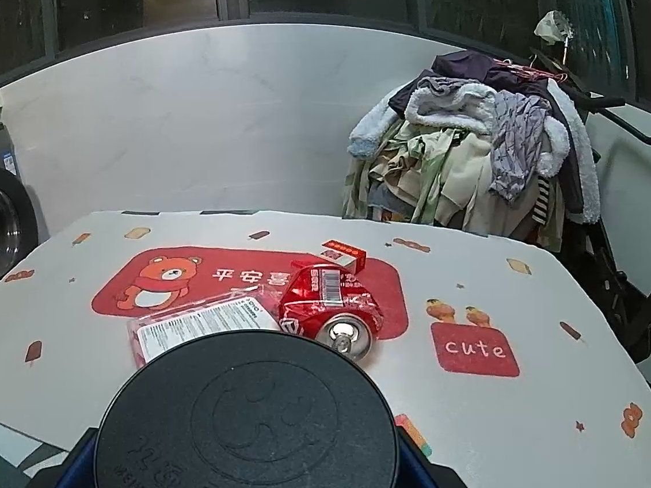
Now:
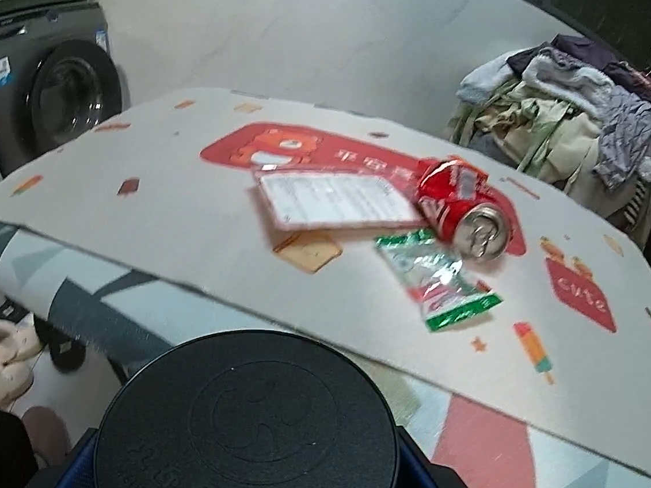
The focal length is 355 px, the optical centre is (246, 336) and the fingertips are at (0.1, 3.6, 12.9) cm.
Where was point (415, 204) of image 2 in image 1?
[278, 324]
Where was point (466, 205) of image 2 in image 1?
[320, 319]
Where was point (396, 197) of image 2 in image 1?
[263, 319]
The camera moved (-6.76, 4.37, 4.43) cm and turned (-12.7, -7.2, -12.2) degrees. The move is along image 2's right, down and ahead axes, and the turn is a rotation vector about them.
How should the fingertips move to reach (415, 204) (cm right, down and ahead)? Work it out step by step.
Same point in image 1: (278, 324)
Lens distortion: too large to triangulate
Estimated depth ≈ 28.4 cm
Right of the camera ≈ 15.5 cm
Down from the camera ≈ -12.1 cm
Offset = (right, down, depth) - fingertips = (15.5, -12.1, 28.4) - (0.1, 3.6, 12.9) = (15.4, -15.7, 15.5) cm
Between the fingers? no
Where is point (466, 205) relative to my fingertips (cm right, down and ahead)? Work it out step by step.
Same point in image 1: (320, 319)
Lens distortion: too large to triangulate
Estimated depth ≈ 22.0 cm
Right of the camera ≈ 16.8 cm
Down from the camera ≈ -10.0 cm
Offset = (right, down, depth) - fingertips = (16.8, -10.0, 22.0) - (0.1, 3.6, 12.9) = (16.7, -13.6, 9.1) cm
Between the fingers? no
